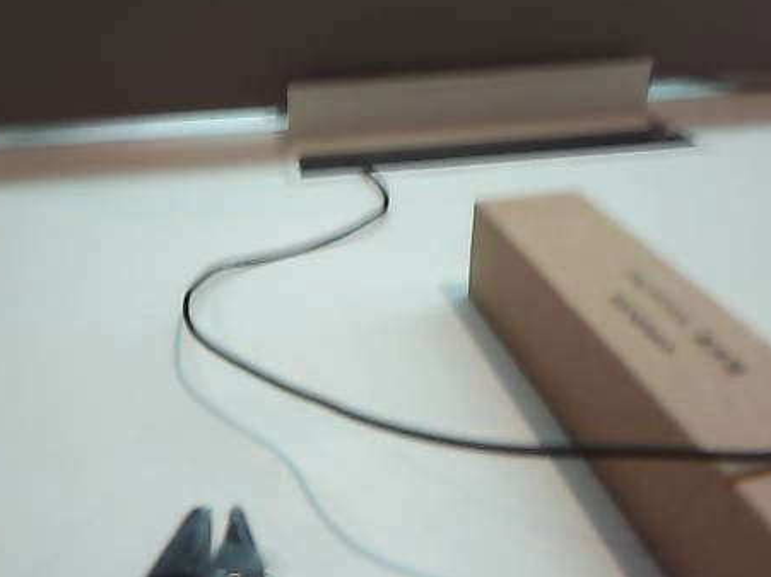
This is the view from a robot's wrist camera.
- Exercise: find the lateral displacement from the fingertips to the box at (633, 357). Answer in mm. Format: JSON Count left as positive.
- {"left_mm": -147}
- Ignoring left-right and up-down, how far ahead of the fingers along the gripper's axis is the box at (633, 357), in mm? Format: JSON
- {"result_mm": 192}
